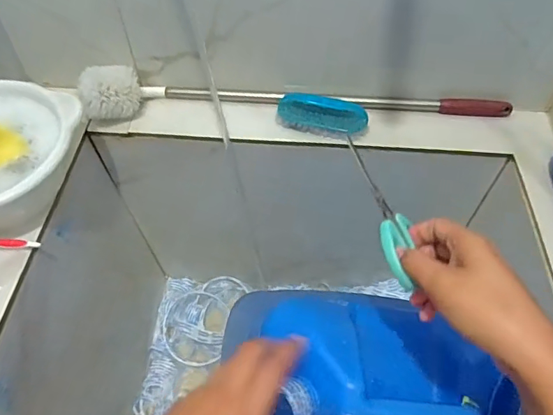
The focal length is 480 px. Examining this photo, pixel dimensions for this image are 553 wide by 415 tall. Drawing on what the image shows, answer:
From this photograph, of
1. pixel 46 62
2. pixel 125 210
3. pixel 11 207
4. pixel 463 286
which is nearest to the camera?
pixel 463 286

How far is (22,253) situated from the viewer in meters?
0.549

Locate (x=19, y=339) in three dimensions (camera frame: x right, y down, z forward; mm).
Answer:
(-278, 142, 537)

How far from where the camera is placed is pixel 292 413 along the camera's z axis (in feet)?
1.162

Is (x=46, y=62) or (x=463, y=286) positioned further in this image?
(x=46, y=62)

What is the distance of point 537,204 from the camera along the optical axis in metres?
0.586

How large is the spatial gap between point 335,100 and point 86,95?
1.070 feet

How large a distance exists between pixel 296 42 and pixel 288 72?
4.6cm

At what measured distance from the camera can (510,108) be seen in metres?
0.657

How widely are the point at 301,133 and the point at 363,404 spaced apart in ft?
1.282

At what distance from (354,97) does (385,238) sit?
375 millimetres

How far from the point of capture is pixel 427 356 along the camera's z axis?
1.445 feet

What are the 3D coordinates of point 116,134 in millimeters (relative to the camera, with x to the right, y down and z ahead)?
(-224, -104, 671)

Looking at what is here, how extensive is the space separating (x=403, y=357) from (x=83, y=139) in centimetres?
50.1

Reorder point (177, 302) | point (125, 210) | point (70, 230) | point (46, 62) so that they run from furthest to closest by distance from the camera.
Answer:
1. point (177, 302)
2. point (125, 210)
3. point (46, 62)
4. point (70, 230)

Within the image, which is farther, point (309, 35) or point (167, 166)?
point (167, 166)

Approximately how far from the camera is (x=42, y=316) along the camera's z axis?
1.890 feet

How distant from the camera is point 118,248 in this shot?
75.4 centimetres

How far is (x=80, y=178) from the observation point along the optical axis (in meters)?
0.643

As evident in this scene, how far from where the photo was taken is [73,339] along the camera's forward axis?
65.1cm

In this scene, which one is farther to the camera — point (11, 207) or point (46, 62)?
point (46, 62)

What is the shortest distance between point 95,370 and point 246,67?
0.502 metres

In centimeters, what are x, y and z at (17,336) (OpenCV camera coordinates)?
(-27.8, 13.8, 53.2)
